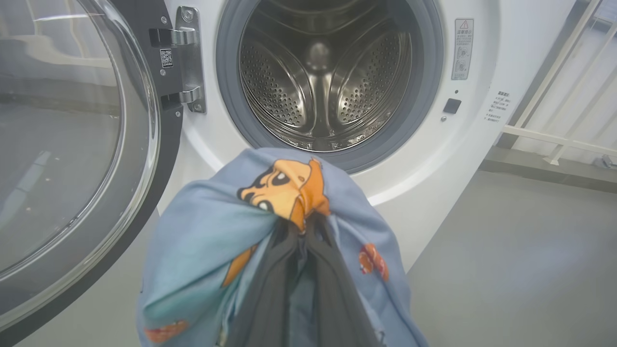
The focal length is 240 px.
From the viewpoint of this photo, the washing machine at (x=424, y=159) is 17.0 in away.
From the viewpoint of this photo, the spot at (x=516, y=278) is 26.7 in away.
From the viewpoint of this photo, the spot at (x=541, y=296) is 25.1 in away.
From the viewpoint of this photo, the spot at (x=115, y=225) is 8.3 in away.
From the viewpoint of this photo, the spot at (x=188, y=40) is 12.1 in away.
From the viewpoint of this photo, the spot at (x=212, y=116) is 15.1 in away.
